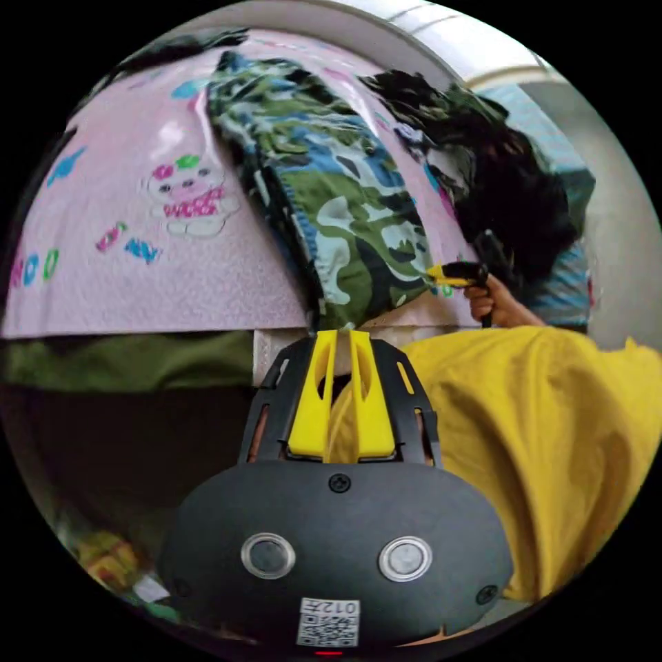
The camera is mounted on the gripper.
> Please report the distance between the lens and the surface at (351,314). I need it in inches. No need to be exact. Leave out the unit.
9
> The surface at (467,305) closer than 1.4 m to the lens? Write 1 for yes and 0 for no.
1
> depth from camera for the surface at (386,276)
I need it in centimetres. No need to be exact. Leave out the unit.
26
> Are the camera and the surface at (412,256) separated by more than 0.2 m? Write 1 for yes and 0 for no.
1
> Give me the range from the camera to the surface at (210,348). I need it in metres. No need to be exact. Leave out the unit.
0.20
